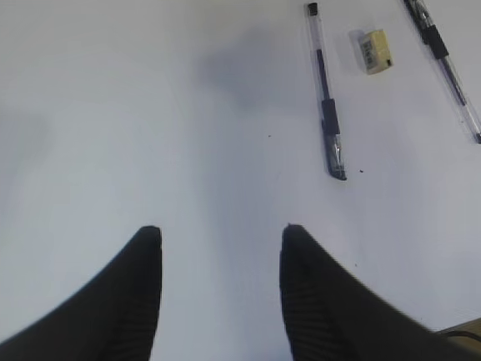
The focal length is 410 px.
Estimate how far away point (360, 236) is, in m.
0.344
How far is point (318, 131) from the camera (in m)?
0.345
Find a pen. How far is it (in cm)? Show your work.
Pixel: (329, 119)
Edge pixels: (313, 2), (337, 178)
Span in the image = √((337 − 313)² + (178 − 2)²) = 178 px
Physical span ≈ 14.9 cm
Distance = focal length × physical span / span in the image = 410 × 14.9 / 178 = 34.3 cm
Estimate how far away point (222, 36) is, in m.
0.339
